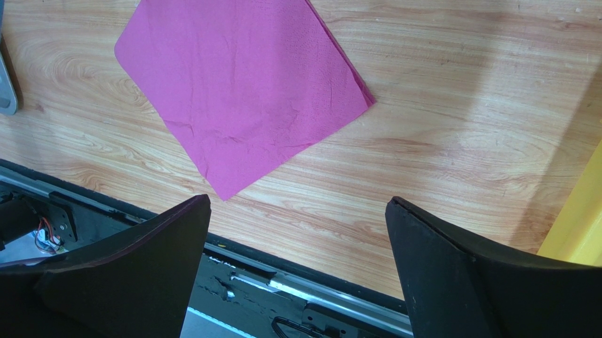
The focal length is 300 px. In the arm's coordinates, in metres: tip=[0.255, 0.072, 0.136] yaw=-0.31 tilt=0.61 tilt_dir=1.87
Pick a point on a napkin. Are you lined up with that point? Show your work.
Napkin: pixel (240, 91)
Going straight down, the gripper lands at: (352, 135)
Gap right in the picture ≈ -0.106 m
Gap up in the picture ≈ 0.032 m
Picture right, in the arm's axes = (cos(yaw), sin(yaw)) = (cos(-0.31), sin(-0.31)) = (0.952, -0.305)
Picture up, in the arm's axes = (-sin(yaw), cos(yaw)) = (0.305, 0.952)
Move = gap right × picture right + gap up × picture up = -0.106 × (0.952, -0.305) + 0.032 × (0.305, 0.952) = (-0.091, 0.063) m
New position = tip + move = (0.255, 0.072) + (-0.091, 0.063) = (0.164, 0.135) m
Distance to move = √((-0.091)² + 0.063²) = 0.111 m
Lined up (within 0.02 m)? 0.111 ≥ 0.02, so no
